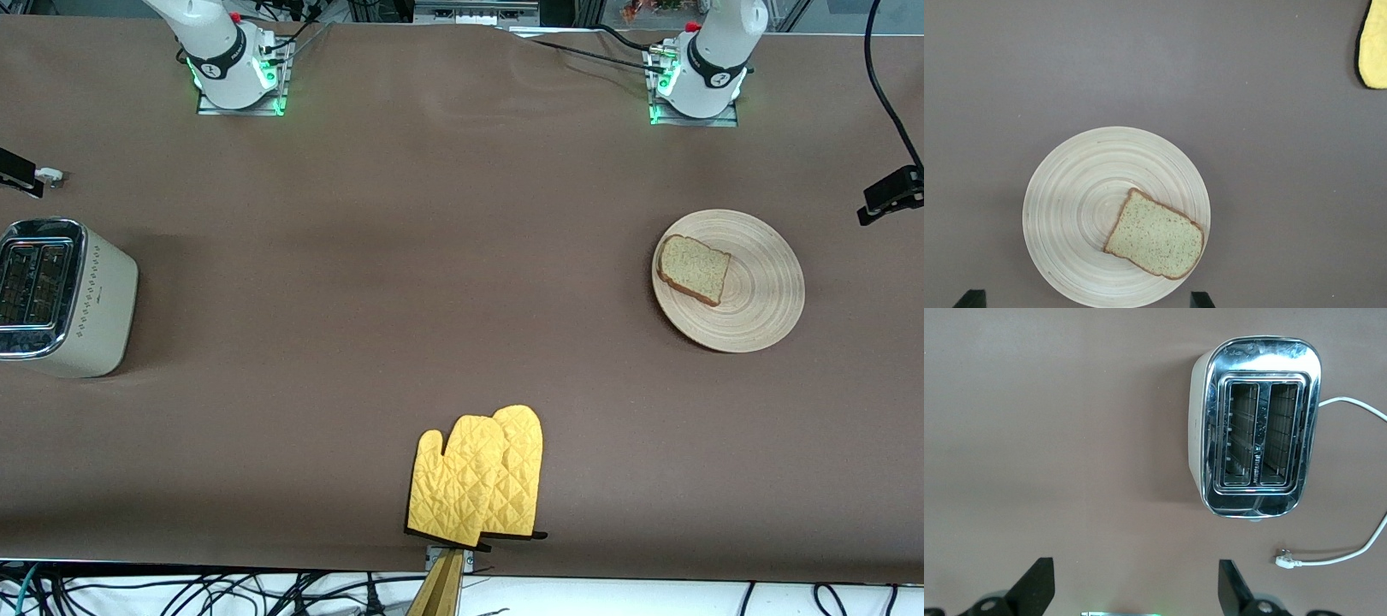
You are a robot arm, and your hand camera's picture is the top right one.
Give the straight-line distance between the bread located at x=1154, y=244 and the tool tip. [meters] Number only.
0.40

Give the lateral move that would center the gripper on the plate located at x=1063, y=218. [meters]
0.07 to the left

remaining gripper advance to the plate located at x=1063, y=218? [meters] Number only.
0.40

